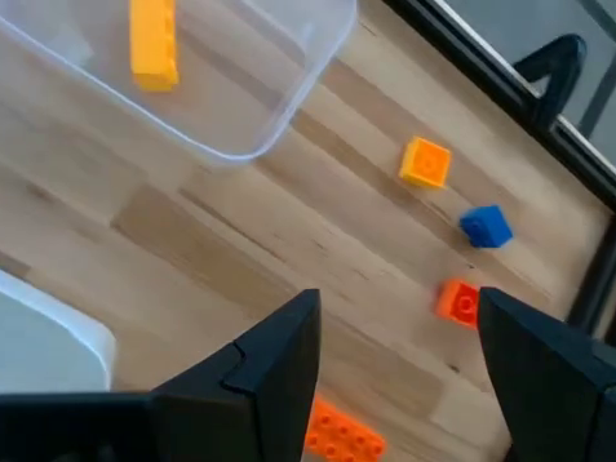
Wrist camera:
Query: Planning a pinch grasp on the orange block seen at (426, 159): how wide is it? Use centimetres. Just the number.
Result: 3.8
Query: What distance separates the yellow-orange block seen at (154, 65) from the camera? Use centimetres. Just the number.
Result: 26.2
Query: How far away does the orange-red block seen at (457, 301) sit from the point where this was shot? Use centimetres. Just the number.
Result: 34.5
